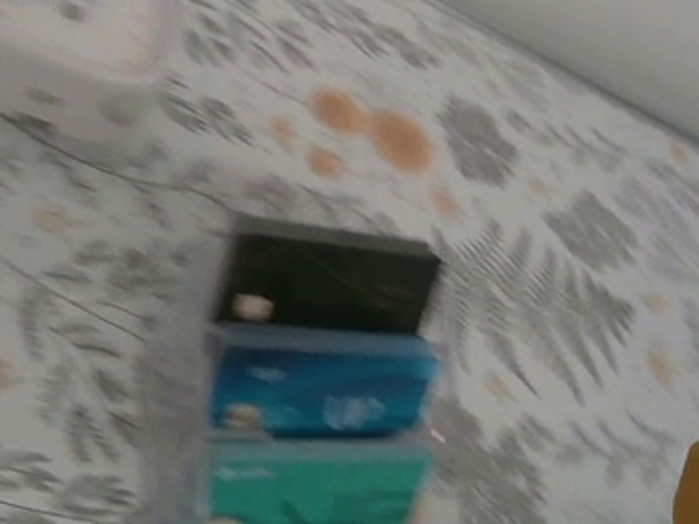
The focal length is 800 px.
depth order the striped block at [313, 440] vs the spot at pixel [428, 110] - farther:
The spot at pixel [428, 110]
